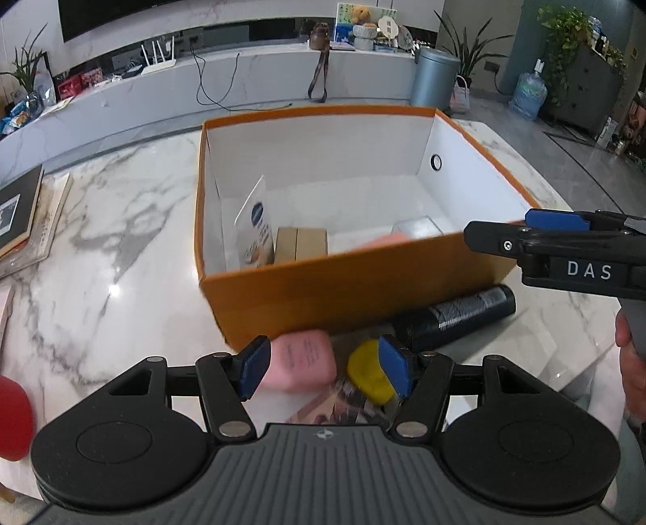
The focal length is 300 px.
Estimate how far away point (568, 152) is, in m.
1.653
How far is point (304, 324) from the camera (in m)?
0.228
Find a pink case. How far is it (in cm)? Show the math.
Pixel: (300, 365)
Opposite edges: (293, 332), (298, 392)
Span in the image = √((298 − 293)² + (392 − 332)²) = 60 px
True span ≈ 4.4 cm
Distance from the camera = focal length × true span ÷ span in the image = 300 × 4.4 ÷ 60 = 22.0 cm
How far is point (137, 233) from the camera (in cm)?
32.5
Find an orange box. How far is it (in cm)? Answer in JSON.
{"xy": [343, 291], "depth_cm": 20.6}
